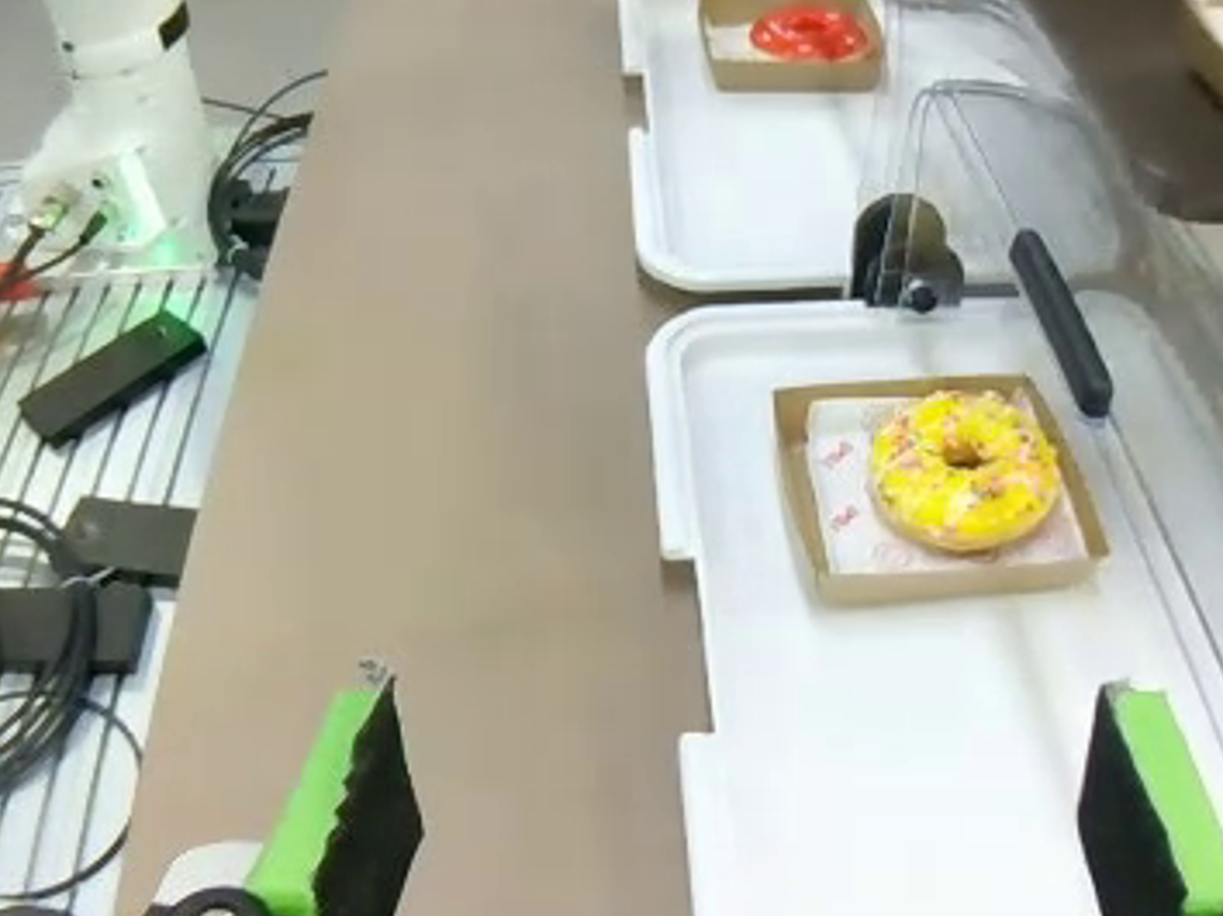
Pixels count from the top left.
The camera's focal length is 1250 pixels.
1. How wide does the hand have to open to take the yellow donut (cm)?
9.3 cm
